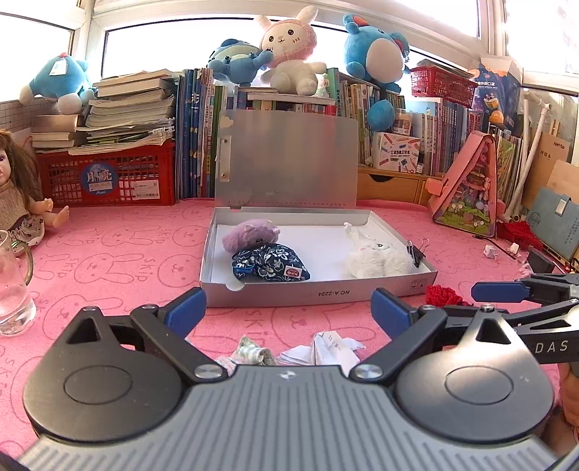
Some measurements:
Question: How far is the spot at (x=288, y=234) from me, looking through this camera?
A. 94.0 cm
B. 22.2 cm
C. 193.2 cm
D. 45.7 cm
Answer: D

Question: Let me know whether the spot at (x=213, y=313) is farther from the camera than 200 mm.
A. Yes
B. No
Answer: A

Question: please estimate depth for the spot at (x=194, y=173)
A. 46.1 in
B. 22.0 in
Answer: B

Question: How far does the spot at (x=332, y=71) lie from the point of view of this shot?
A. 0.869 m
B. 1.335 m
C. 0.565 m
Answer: C

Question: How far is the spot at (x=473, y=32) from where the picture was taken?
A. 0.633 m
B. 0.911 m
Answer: A

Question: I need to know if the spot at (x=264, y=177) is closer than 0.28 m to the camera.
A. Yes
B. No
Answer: B

